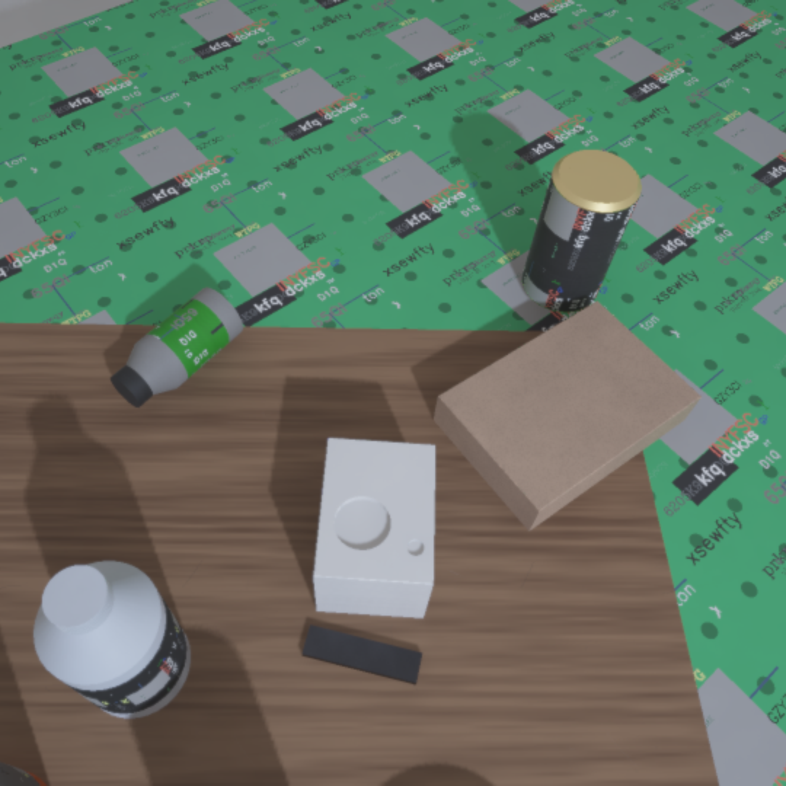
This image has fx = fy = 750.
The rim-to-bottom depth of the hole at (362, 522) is 5 millimetres.
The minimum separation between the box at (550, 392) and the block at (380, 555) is 40 millimetres.
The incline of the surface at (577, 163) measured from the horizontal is 0 deg.
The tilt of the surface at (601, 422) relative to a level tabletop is 0 deg.
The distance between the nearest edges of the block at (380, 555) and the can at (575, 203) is 199 millimetres.
